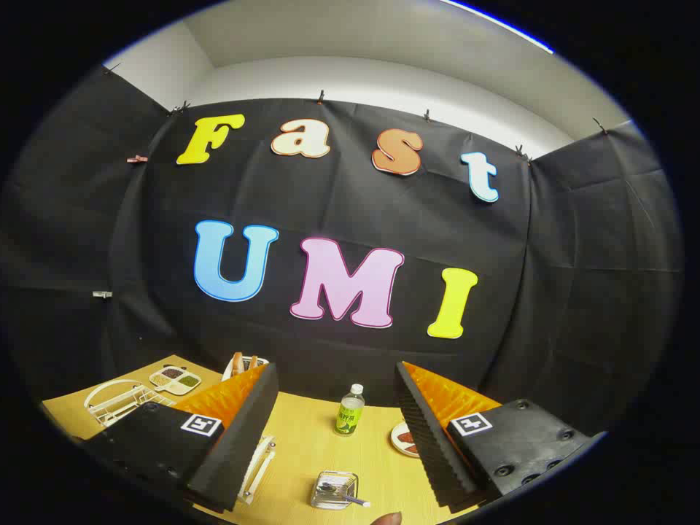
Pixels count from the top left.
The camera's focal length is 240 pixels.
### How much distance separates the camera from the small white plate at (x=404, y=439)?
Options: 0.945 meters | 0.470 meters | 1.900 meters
0.470 meters

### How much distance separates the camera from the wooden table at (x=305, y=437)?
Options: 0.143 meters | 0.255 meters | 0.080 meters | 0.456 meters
0.456 meters

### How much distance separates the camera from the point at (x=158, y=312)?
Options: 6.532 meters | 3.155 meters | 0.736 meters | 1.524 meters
0.736 meters

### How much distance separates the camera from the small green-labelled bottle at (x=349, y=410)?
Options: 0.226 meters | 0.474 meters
0.474 meters

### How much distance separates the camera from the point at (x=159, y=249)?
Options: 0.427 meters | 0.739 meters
0.739 meters

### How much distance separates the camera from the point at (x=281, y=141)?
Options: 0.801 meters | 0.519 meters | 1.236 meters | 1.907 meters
0.801 meters

